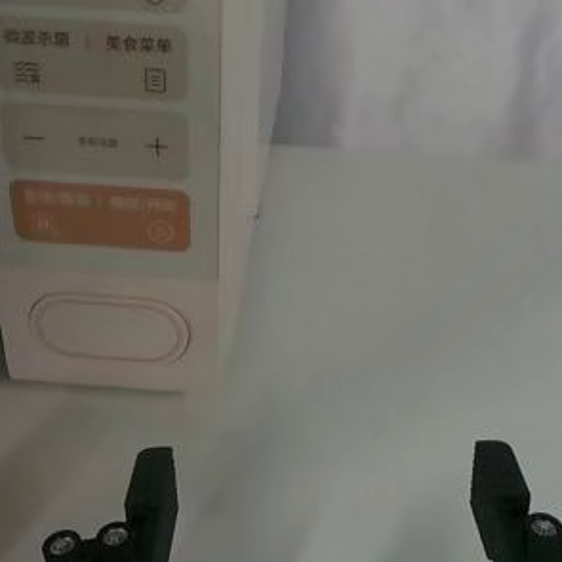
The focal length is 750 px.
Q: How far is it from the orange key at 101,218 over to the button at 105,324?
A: 4.4 centimeters
